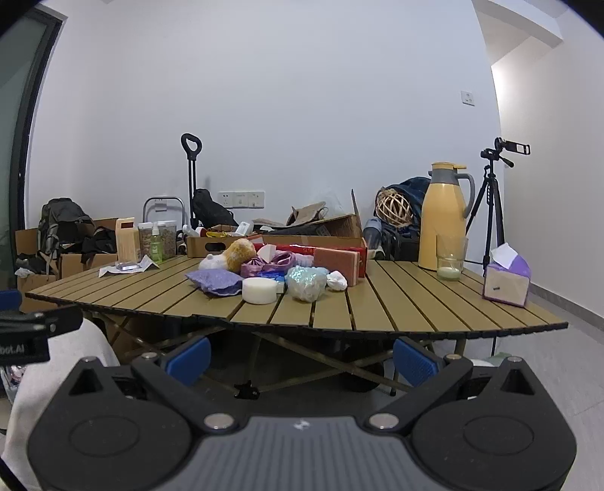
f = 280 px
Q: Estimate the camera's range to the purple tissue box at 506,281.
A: Roughly 44.0 cm.
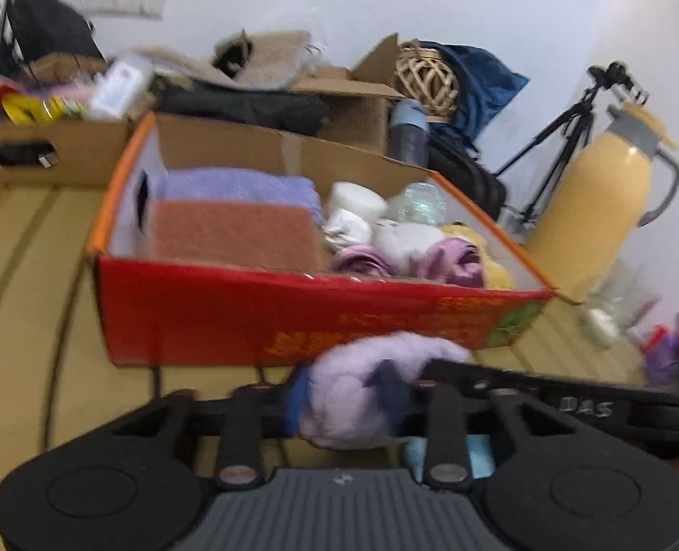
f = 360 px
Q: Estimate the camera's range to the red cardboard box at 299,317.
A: Roughly 17.4 cm.
